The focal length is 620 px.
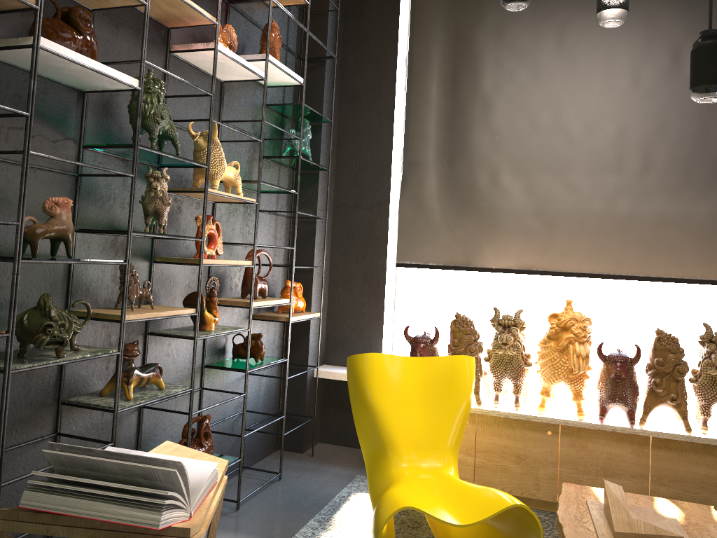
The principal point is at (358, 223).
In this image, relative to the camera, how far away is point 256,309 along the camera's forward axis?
12.8 feet

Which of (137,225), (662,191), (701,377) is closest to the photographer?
(137,225)

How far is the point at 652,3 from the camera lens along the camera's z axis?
157 inches

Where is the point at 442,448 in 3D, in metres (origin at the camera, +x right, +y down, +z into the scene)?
(0.39, 1.05, 2.90)

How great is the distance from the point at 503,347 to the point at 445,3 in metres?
2.47

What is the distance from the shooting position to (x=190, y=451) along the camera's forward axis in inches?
88.9

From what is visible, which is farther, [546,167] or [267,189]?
[546,167]

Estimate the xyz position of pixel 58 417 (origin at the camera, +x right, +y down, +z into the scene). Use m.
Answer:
(-1.16, 0.75, 2.40)

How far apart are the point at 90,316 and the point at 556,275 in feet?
9.42

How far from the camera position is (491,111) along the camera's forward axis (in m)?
4.25

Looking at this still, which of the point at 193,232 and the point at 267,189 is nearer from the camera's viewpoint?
the point at 193,232

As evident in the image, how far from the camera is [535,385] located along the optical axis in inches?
164

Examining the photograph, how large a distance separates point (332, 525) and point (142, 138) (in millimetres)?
2093

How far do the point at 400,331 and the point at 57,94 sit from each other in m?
3.02

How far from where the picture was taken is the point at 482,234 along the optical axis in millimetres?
4205

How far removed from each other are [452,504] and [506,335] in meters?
1.17

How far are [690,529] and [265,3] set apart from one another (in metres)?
3.53

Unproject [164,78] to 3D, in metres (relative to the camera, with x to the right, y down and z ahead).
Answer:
(-0.92, -0.69, 2.96)

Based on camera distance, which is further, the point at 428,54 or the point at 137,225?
the point at 428,54

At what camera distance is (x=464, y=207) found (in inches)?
168

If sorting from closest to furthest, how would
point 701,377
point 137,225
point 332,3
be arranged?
point 137,225
point 701,377
point 332,3

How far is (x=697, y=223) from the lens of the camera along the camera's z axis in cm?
380

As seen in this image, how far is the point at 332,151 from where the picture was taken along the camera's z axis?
4559 mm
